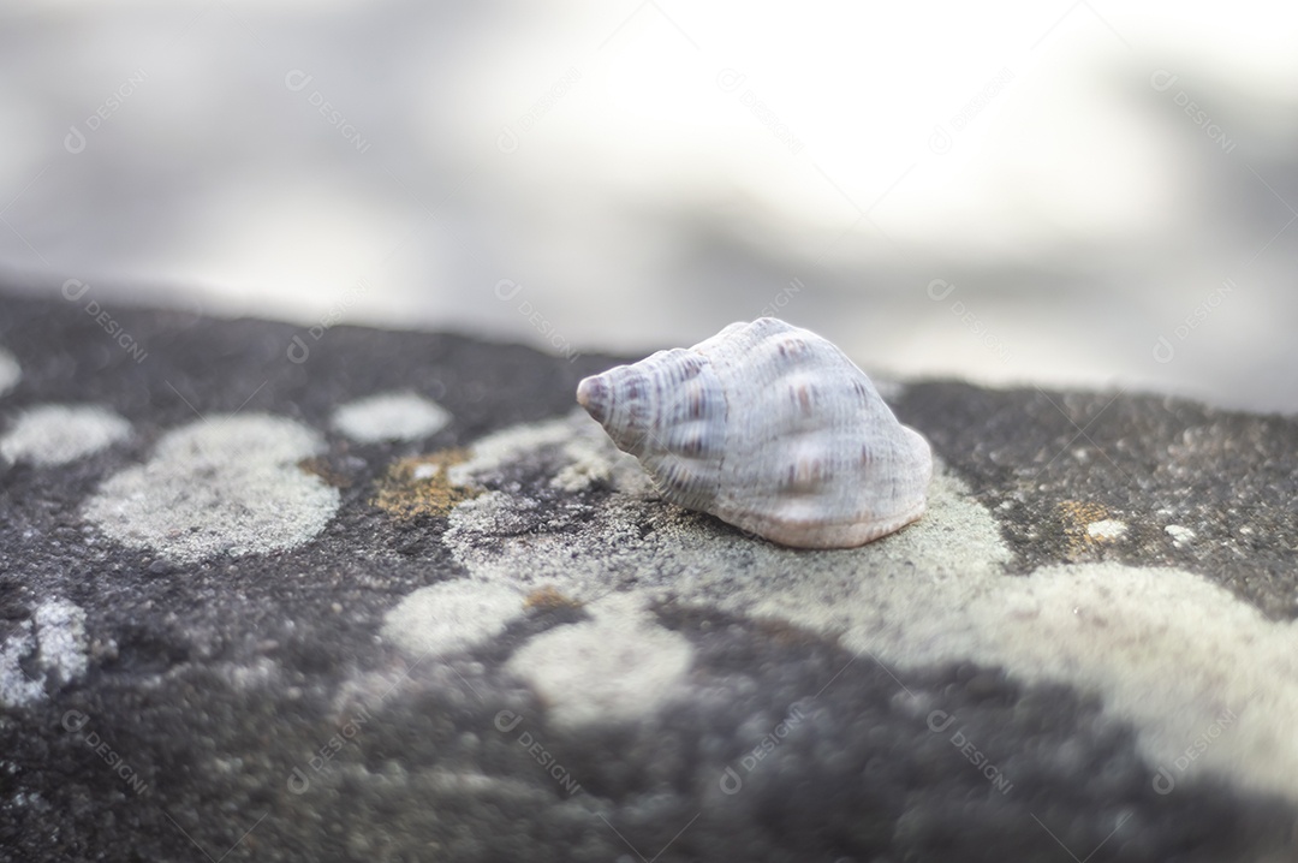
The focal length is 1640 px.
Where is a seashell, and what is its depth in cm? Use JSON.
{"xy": [768, 435], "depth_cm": 15.0}
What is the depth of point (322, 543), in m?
0.161
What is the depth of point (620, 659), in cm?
14.2
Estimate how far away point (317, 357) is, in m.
0.202
